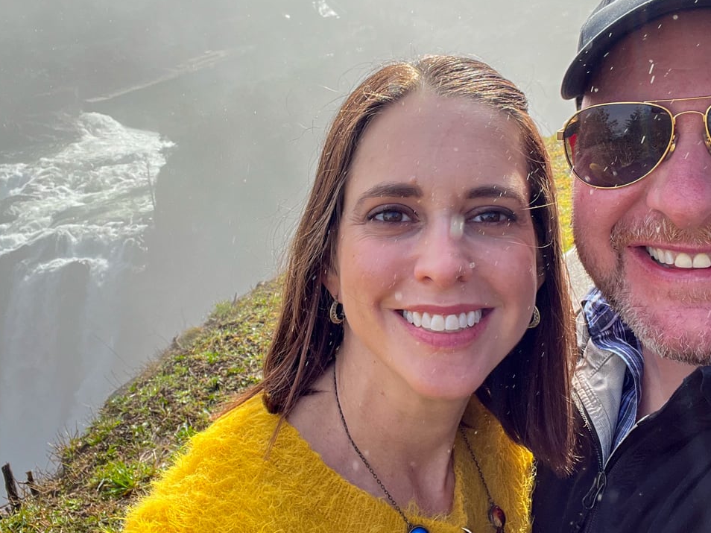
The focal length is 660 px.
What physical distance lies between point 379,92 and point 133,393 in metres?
7.99

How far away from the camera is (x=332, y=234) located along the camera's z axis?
1.85 metres

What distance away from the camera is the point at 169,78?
163 ft

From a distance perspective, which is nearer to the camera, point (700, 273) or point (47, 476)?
point (700, 273)

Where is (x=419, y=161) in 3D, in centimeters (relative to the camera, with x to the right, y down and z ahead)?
(16, -27, 167)

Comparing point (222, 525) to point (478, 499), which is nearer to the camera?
point (222, 525)

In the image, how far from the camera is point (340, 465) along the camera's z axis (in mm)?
1725

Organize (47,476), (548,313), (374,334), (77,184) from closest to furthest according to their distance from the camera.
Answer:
(374,334), (548,313), (47,476), (77,184)

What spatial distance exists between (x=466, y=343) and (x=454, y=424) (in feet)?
1.32

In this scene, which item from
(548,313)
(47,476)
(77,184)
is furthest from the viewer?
(77,184)

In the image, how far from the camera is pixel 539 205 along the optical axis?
1.89 metres

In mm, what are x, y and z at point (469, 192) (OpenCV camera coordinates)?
(282, -186, 1653)

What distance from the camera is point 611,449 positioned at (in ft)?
6.70

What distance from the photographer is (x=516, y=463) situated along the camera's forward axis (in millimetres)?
2168

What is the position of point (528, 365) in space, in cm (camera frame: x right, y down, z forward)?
(55, 31, 219)

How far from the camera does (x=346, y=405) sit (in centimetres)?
183

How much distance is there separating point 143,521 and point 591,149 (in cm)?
156

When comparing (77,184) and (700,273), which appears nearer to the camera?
(700,273)

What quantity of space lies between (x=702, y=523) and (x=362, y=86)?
135 cm

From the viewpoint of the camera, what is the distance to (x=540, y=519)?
6.80ft

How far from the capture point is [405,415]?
1.81 m

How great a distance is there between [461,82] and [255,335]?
769 centimetres

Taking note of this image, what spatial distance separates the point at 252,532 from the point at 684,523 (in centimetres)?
99
